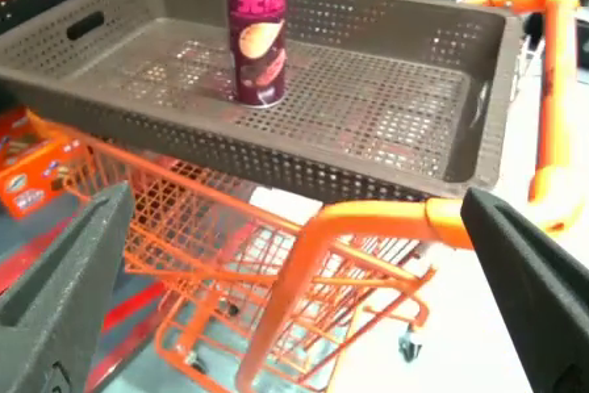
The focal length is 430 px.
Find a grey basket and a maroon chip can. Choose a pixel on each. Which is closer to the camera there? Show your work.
Grey basket: pixel (393, 67), depth ≈ 54.2 cm
Maroon chip can: pixel (250, 28), depth ≈ 45.1 cm
Depths: 45.1 < 54.2
Closer: maroon chip can
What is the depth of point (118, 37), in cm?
60.0
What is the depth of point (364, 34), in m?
0.562
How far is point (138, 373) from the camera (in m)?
1.032
